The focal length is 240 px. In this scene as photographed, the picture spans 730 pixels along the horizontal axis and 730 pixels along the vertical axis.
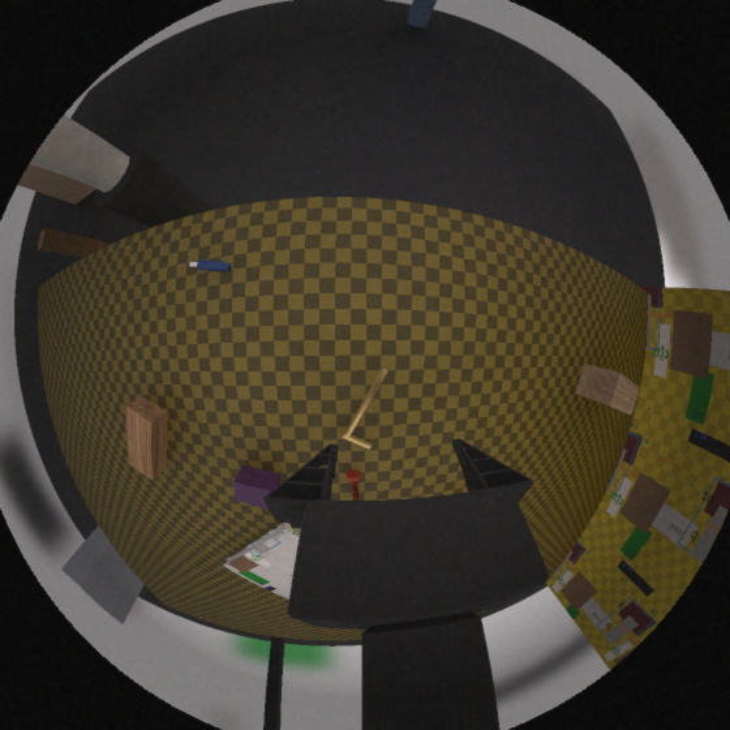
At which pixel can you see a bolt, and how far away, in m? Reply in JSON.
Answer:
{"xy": [353, 477], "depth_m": 0.210}

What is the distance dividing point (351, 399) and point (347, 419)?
0.019 meters

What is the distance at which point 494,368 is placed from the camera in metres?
0.220

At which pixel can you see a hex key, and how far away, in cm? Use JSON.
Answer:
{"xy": [363, 409], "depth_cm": 20.7}

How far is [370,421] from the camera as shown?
0.707 ft

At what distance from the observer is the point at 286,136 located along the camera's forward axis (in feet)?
2.840

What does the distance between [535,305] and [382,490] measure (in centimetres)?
25.7

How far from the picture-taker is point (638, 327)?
0.812ft

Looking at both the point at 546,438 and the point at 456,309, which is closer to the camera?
the point at 456,309

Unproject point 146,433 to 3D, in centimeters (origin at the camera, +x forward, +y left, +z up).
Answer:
(16.4, 21.4, -6.7)

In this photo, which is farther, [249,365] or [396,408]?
[396,408]

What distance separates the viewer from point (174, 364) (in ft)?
0.610

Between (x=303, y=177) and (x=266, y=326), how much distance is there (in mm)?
1191

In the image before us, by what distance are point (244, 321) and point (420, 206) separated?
0.186m

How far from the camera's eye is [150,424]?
163 millimetres

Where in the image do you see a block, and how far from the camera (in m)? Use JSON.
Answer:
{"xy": [254, 485], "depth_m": 0.186}

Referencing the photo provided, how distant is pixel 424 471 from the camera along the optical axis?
0.232 meters

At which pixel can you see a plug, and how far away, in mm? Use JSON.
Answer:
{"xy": [211, 265], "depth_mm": 167}

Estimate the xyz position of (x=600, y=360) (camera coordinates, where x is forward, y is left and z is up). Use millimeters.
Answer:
(241, -348, 7)

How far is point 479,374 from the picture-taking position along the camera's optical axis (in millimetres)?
219
